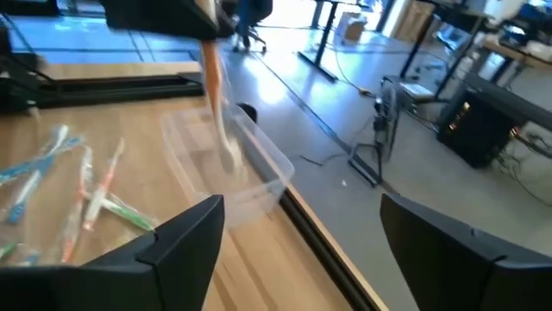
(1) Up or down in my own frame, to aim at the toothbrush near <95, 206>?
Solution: Down.
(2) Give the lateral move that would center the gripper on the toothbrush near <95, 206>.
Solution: 257 mm to the left.
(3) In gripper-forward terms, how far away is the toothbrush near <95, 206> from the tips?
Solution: 223 mm.
